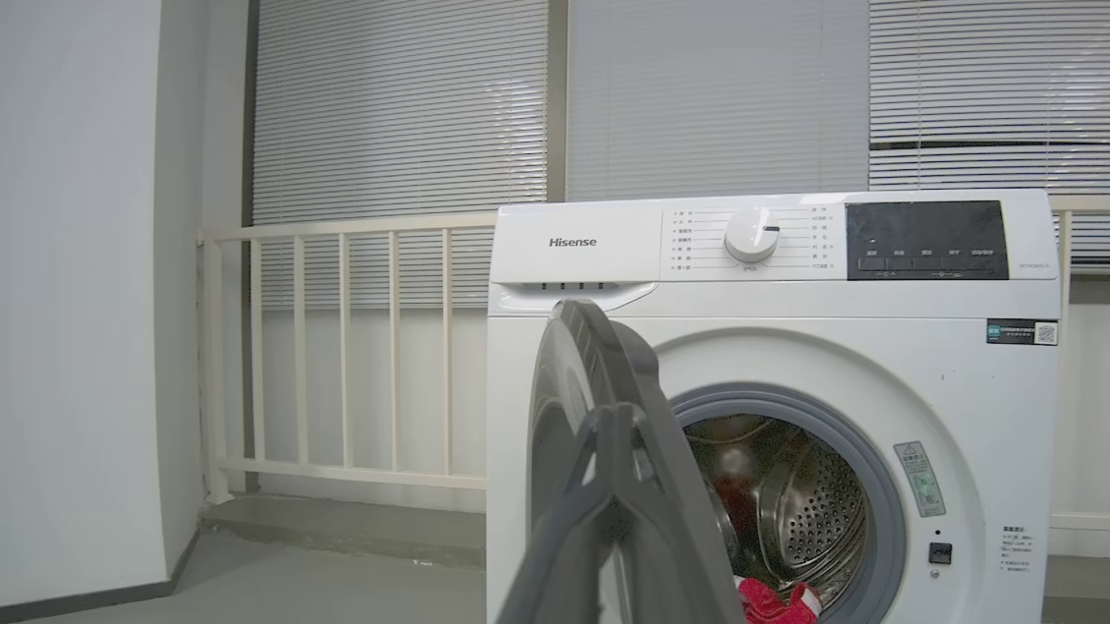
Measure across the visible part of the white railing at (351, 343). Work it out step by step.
True span ≈ 67.8 cm
Edge pixels: (345, 221), (358, 480)
Span in the image = √((358 - 345)² + (480 - 221)²) = 259 px
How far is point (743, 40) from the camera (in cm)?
113.9
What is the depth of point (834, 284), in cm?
49.0
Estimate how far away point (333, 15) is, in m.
1.315
